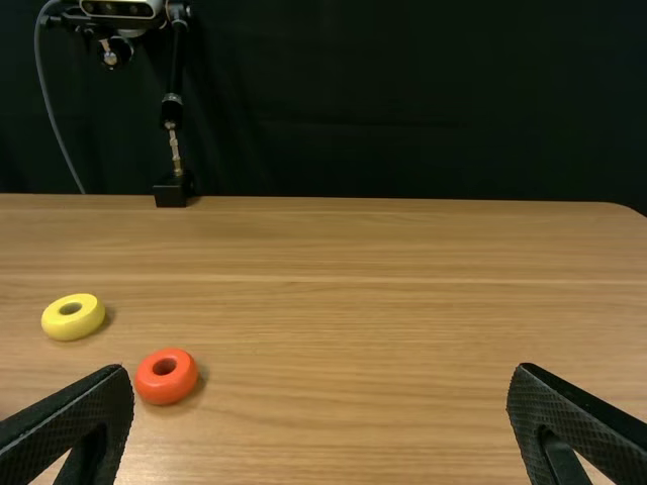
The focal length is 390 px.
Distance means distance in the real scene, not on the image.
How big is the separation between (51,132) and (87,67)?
0.15 meters

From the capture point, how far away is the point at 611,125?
66.0 cm

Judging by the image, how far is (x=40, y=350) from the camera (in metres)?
0.33

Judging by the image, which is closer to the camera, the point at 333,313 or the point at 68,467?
the point at 68,467

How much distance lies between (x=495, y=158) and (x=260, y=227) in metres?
0.45

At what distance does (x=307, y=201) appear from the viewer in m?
0.61

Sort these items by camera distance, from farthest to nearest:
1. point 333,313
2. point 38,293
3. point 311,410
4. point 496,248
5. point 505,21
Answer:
point 505,21 → point 496,248 → point 38,293 → point 333,313 → point 311,410

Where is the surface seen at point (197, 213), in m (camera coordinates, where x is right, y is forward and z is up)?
(-0.173, 0.568, 0.044)

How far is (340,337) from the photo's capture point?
0.34 meters

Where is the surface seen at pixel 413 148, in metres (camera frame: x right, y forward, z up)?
(0.171, 0.693, 0.170)

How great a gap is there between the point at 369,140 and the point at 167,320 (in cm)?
47.6

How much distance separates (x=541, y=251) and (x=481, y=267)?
9.8 cm

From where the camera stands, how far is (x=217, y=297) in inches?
15.53

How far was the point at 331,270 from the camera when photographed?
1.445ft

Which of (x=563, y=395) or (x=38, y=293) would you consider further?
(x=38, y=293)

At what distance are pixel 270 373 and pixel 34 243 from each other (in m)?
0.39

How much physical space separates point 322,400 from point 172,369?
0.12m

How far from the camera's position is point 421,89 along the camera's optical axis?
25.44 inches

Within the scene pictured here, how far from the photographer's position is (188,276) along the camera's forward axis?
0.43 m

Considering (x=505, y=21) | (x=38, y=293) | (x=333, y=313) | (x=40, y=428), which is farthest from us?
(x=505, y=21)

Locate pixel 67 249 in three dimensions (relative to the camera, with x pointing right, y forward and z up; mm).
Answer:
(-306, 477, -6)

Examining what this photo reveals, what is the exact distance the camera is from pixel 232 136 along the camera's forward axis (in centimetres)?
70.1
